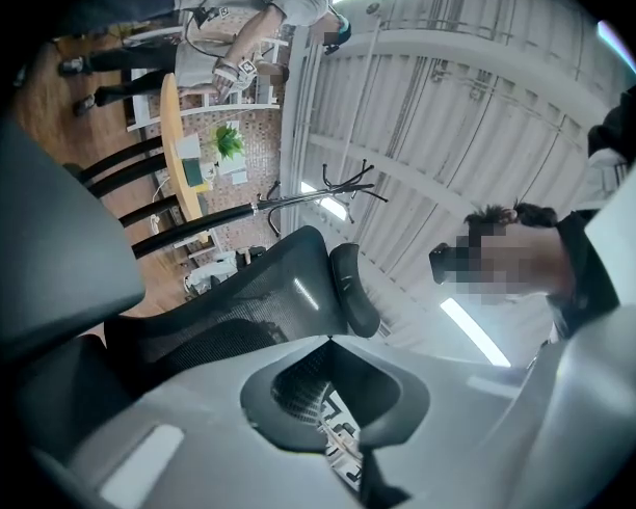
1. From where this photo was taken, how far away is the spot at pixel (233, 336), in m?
0.23
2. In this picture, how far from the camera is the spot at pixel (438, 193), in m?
1.28
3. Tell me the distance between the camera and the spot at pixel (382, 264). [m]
2.49
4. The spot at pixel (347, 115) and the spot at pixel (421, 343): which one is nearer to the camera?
spot at pixel (347, 115)
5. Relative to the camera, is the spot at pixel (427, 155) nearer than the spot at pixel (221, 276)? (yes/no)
yes
